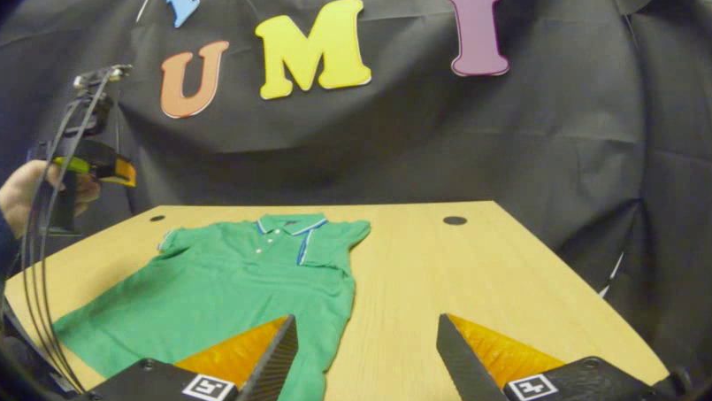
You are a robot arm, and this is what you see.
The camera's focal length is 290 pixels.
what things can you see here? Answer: green polo shirt, wooden table, colourful letters, black curtain, hand-held gripper, a hand
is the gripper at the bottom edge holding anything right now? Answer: no, its jaws are open and there's nothing gripped between them.
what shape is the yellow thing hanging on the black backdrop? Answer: a letter m
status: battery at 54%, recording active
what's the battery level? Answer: 54%
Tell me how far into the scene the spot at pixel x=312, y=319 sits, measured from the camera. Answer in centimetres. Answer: about 31.3 centimeters
